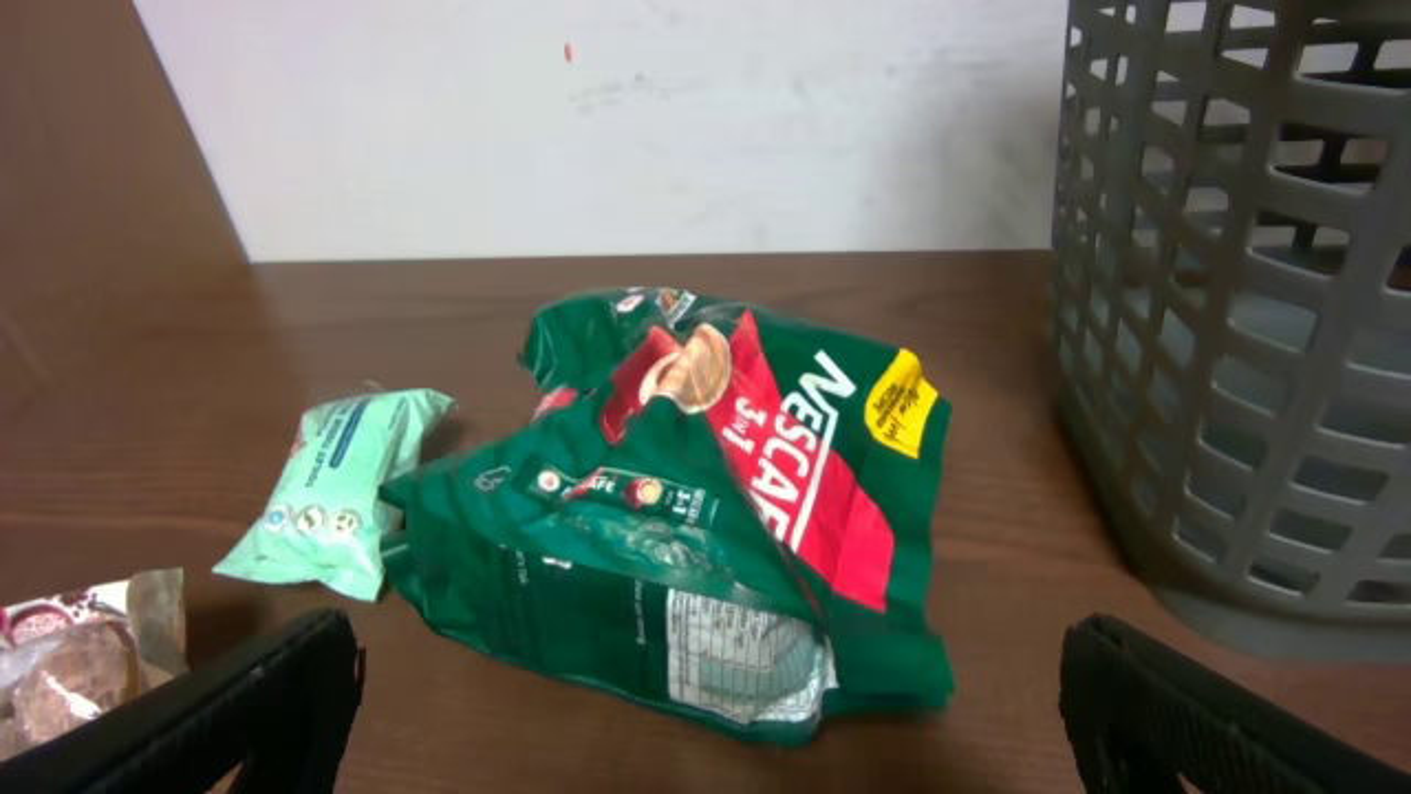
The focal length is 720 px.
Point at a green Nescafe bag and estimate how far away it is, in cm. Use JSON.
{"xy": [669, 550], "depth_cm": 23.3}
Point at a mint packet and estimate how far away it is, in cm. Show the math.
Location: (311, 541)
Edges: (296, 581), (371, 395)
Apparent size = sqrt((371 - 296)^2 + (581 - 395)^2) = 201 px
True size ≈ 9.9 cm
Depth = focal length * true size / apparent size = 720 * 9.9 / 201 = 35.5 cm
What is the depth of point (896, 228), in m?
0.595
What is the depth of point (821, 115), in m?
0.552
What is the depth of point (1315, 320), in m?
0.192
